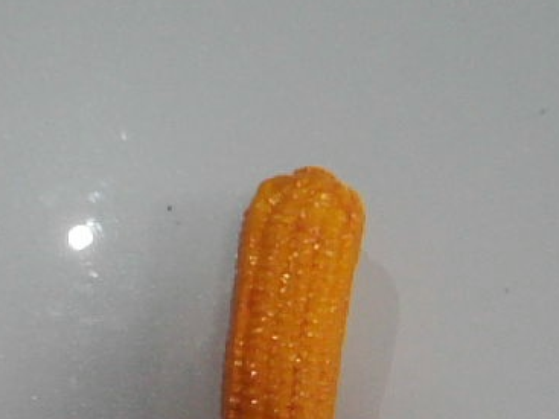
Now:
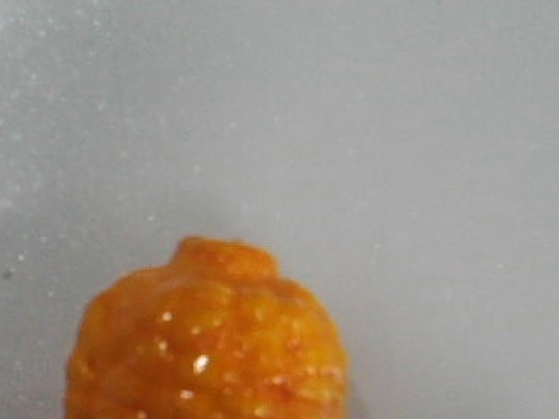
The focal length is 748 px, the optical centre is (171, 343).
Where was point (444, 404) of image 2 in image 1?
[394, 256]
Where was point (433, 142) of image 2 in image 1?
[379, 147]
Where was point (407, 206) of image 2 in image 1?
[369, 174]
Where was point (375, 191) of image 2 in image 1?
[353, 169]
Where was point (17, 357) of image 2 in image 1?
[186, 252]
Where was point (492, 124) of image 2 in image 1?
[406, 137]
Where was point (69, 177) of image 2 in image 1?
[208, 175]
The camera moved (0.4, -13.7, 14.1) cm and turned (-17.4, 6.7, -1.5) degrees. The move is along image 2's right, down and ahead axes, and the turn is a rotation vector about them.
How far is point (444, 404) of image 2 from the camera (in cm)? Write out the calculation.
Match in image 1: (394, 256)
Lens distortion: small
Corrected for the turn = (394, 256) rotated by (17.4, -6.7, 1.5) degrees = (321, 21)
Shift in y = 21 - 404 = -383 px
Pixels from centre = 21 - 343 = -322 px
Depth = (focal length × move down - pixels from centre × move ahead) / shift = (748 × (-13.7) - (-322) × 14.1) / (-383) = (-10247.6 - (-4540.2)) / (-383) = -5707.4 / (-383) = 14.9 cm
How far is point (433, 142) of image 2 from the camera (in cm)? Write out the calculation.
Match in image 1: (379, 147)
Lens distortion: small
Corrected for the turn = (379, 147) rotated by (17.4, -6.7, 1.5) degrees = (317, -111)
Shift in y = -111 - 142 = -253 px
Pixels from centre = -111 - 343 = -454 px
Depth = (focal length × move down - pixels from centre × move ahead) / shift = (748 × (-13.7) - (-454) × 14.1) / (-253) = (-10247.6 - (-6401.4)) / (-253) = -3846.2 / (-253) = 15.2 cm
